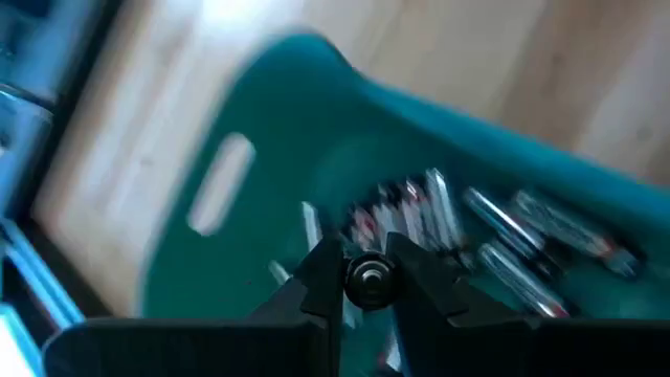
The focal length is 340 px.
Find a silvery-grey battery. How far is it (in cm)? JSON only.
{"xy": [561, 224], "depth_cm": 13.6}
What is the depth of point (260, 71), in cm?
13.1
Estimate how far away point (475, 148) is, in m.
0.132
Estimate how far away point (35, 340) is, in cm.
26.4
